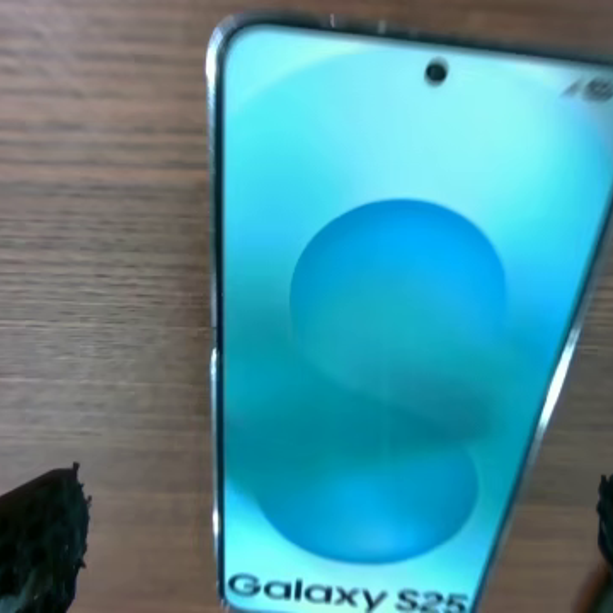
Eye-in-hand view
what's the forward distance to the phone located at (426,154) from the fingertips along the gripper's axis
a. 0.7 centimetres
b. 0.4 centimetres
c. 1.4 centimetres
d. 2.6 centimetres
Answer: d
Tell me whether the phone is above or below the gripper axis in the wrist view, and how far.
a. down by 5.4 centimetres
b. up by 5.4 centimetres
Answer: b
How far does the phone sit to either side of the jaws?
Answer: Right by 1.3 centimetres.
